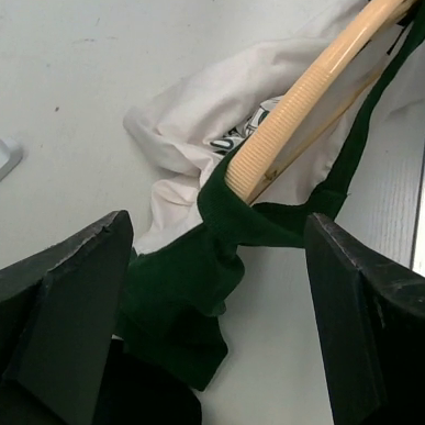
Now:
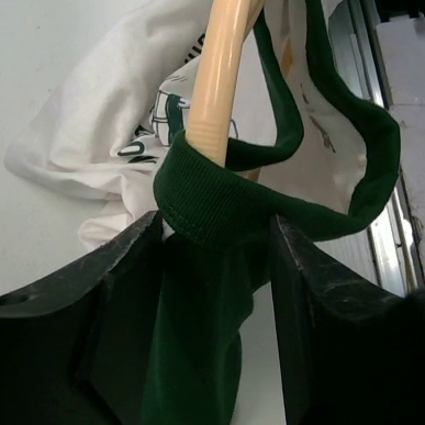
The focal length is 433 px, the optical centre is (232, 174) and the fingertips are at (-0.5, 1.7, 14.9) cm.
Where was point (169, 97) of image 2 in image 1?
[264, 112]
